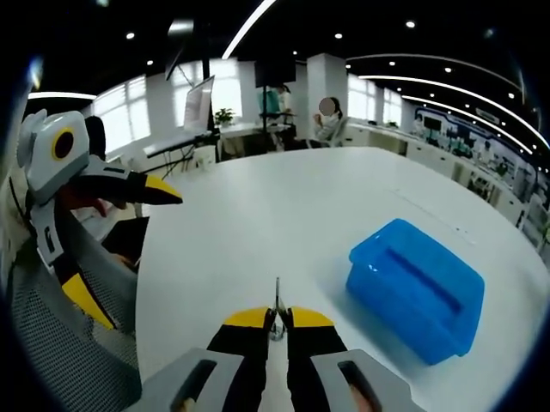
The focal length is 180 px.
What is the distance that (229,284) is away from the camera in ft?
0.644

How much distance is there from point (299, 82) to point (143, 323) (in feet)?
16.451

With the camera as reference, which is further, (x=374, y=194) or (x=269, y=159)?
(x=269, y=159)

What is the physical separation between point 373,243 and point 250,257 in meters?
0.152

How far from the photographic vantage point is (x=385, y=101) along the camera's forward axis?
4126 mm

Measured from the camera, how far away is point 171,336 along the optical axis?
13.3 cm

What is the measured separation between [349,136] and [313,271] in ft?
11.078

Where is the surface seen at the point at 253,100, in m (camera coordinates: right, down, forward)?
(-0.583, -2.899, 3.716)

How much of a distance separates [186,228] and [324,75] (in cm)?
410.6

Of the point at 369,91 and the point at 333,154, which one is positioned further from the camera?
the point at 369,91

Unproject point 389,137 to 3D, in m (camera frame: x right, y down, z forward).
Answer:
(2.088, -1.524, 2.649)

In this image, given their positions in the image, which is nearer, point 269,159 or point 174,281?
point 174,281

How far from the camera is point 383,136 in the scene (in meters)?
2.598

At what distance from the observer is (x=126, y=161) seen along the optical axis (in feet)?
9.751

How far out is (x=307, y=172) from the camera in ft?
1.640

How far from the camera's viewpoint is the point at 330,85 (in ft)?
9.827

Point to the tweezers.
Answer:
(277, 302)

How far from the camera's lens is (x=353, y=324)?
0.484 ft
